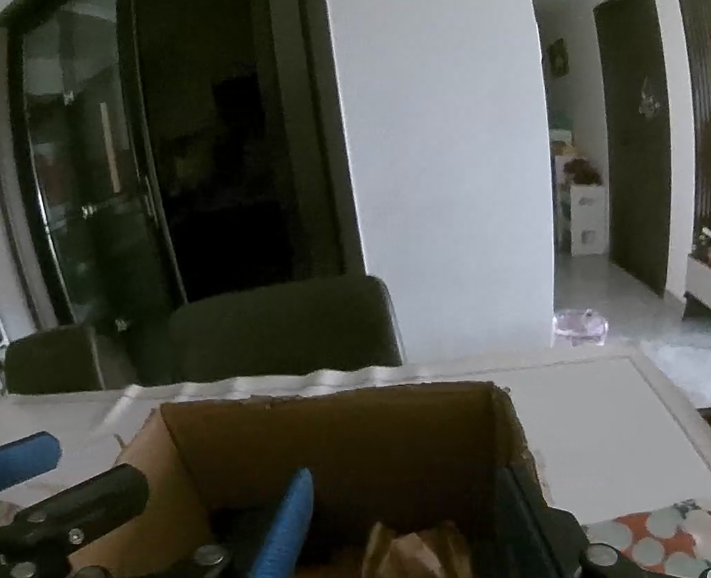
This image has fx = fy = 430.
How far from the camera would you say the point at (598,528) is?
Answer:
10.2 in
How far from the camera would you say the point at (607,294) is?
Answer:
95.9 in
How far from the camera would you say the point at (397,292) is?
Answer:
53.5 in
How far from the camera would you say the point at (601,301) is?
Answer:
92.2 in
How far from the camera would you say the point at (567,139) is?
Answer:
135.4 in
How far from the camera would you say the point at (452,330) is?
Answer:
54.5 in
